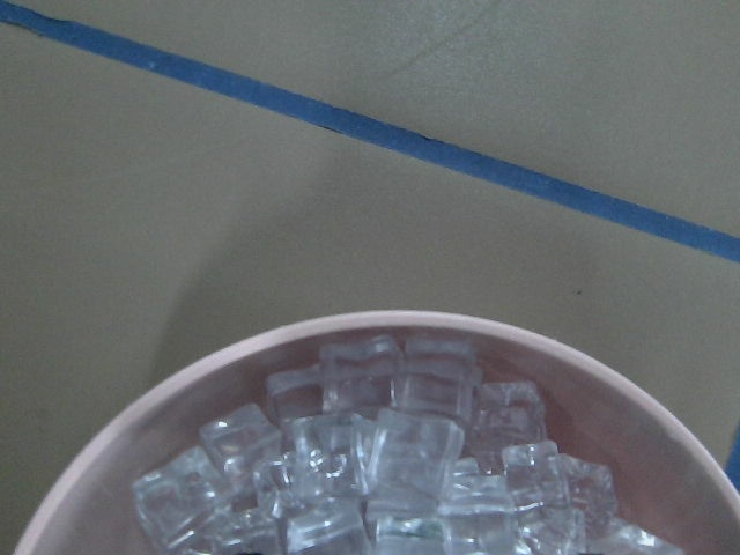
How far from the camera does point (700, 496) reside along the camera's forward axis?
0.467 feet

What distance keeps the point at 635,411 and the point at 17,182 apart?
24.3 cm

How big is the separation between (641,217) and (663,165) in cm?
2.4

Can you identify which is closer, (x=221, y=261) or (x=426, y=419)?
(x=426, y=419)

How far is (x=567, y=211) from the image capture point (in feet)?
0.748

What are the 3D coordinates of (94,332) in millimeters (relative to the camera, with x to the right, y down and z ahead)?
(-116, 24, 224)

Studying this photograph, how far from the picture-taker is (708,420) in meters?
0.231

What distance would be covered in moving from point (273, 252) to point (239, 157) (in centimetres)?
4.2

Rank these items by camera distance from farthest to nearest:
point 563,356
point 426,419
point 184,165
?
point 184,165
point 426,419
point 563,356

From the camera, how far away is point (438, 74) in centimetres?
22.5

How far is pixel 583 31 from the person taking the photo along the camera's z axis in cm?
22.7

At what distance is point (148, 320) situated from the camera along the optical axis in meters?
0.224

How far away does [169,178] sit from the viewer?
0.734 ft

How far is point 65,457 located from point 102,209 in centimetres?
10.5

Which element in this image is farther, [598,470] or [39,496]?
[39,496]

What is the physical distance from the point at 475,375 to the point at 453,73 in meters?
0.129

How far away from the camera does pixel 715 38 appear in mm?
228

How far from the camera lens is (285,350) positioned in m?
0.149

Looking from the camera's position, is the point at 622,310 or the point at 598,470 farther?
the point at 622,310

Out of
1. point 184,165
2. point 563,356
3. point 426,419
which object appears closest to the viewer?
point 563,356

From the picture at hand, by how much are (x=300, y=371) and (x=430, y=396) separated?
0.145 feet

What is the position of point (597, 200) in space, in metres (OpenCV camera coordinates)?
(0.096, -0.032, 0.228)

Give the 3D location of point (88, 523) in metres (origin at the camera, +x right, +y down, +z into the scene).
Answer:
(-0.079, 0.069, 0.148)
